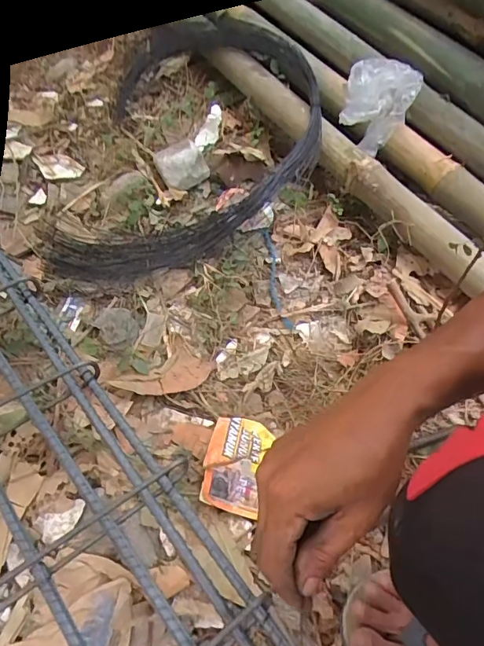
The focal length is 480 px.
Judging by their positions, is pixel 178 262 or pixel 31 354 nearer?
pixel 31 354

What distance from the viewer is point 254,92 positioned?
2.863ft

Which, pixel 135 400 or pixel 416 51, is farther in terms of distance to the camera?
pixel 416 51

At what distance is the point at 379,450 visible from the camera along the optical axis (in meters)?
0.298

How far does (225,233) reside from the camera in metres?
0.746

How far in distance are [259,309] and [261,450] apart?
21.5 cm

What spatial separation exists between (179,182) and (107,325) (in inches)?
11.26

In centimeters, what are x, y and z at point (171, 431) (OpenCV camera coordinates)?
(-8.8, 13.5, 59.8)

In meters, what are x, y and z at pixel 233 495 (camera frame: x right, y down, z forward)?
(-0.010, 0.200, 0.557)

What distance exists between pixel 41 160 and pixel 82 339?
38.9 centimetres

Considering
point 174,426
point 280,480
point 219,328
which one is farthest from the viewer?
point 219,328

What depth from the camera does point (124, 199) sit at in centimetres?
79.7

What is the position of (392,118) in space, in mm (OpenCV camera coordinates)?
(237, -322, 756)

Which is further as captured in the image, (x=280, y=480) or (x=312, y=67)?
(x=312, y=67)

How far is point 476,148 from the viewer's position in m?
0.730

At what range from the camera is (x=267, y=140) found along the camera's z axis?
86.9cm

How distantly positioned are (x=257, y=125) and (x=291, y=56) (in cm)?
12.5

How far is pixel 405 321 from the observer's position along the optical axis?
0.650m

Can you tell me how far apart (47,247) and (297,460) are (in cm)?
60.2

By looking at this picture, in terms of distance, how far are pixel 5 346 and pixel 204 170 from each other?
1.359 feet

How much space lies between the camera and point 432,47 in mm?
809

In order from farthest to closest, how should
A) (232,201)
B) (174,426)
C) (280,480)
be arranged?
(232,201) > (174,426) > (280,480)

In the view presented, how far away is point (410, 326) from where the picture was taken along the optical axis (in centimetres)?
65.7
